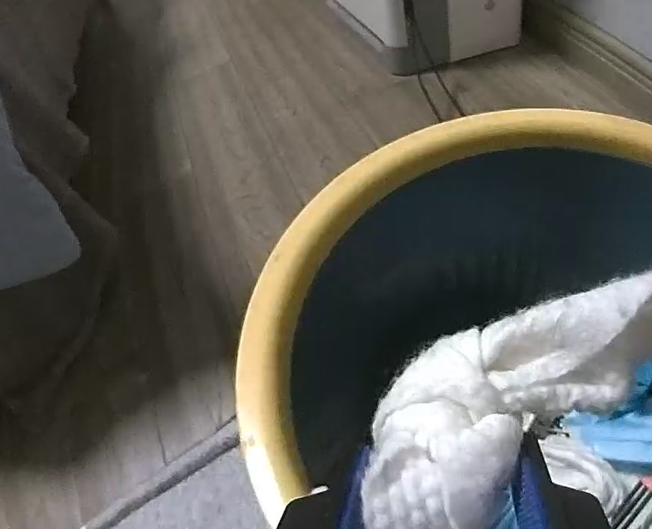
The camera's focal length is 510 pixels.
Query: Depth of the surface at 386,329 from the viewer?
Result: Around 10.5 inches
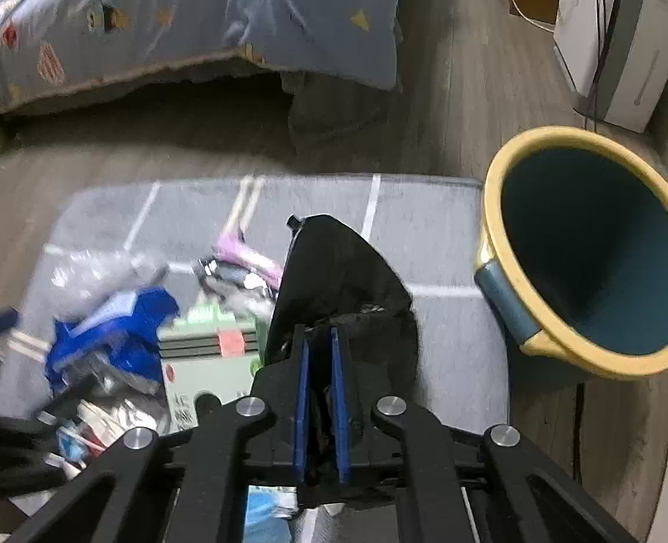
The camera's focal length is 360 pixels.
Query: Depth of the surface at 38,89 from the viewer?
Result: Around 29.5 inches
